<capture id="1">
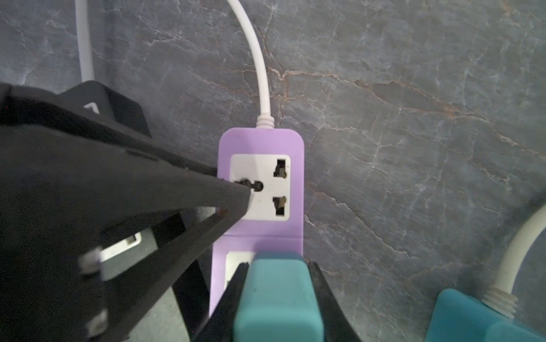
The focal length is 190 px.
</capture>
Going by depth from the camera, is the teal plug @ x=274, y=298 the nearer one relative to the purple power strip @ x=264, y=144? Yes
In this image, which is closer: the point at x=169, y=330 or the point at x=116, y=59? The point at x=169, y=330
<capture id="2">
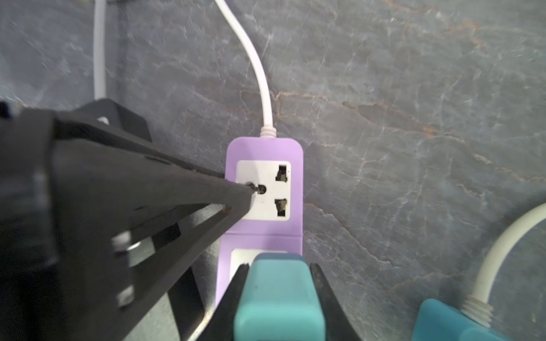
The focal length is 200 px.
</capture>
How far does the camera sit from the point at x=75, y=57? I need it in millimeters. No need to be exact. 176 millimeters
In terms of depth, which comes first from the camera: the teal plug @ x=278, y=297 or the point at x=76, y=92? The teal plug @ x=278, y=297
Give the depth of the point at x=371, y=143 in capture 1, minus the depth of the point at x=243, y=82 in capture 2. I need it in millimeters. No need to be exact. -27 millimeters
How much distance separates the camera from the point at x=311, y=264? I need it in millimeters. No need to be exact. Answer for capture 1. 88 millimeters
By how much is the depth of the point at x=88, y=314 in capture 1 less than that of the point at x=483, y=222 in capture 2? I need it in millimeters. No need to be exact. 91 millimeters
